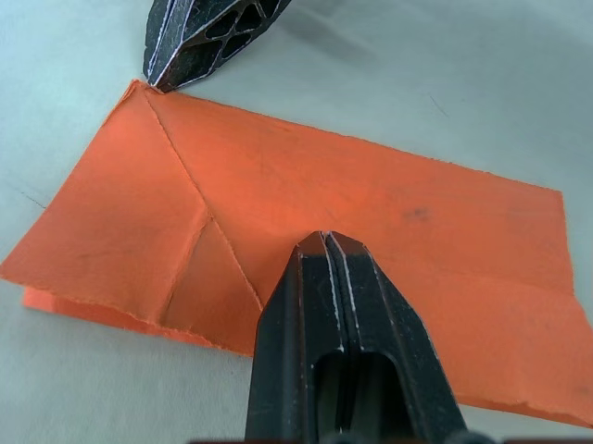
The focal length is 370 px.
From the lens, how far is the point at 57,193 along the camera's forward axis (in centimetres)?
9.3

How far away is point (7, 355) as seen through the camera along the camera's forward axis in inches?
3.17

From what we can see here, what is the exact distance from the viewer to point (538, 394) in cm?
9.2

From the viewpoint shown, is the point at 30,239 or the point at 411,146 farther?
the point at 411,146

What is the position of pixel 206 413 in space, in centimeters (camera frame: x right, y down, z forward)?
(-2.1, 4.4, 8.3)

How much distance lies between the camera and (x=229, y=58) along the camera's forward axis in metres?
0.117

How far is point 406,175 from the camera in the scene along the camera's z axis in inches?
4.76

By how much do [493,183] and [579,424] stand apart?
7.1 centimetres

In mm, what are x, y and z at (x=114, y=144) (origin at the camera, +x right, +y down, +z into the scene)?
(-52, -22, 103)

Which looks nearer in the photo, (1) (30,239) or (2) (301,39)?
(1) (30,239)

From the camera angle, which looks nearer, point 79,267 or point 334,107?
point 79,267

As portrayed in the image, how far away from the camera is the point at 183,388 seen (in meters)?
0.084

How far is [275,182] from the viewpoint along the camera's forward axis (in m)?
0.108

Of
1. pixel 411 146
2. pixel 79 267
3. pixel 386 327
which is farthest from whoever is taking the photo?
pixel 411 146

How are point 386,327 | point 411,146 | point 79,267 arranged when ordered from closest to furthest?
point 386,327 → point 79,267 → point 411,146

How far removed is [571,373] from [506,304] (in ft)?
0.075

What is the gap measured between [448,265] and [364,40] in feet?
0.308

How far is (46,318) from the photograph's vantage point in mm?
85

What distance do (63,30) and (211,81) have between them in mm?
52

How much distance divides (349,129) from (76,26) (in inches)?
3.78

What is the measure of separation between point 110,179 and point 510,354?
0.117m

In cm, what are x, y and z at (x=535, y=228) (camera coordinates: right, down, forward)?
(7.9, 0.2, 12.0)

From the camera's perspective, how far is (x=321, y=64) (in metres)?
0.132
